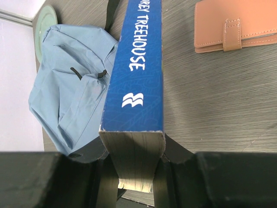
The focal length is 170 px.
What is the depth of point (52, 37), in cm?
40.5
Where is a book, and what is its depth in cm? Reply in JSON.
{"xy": [138, 65], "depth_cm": 8.2}
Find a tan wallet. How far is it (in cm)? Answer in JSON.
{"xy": [233, 26], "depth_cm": 21.5}
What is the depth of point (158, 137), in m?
0.064
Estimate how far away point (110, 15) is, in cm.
39.3
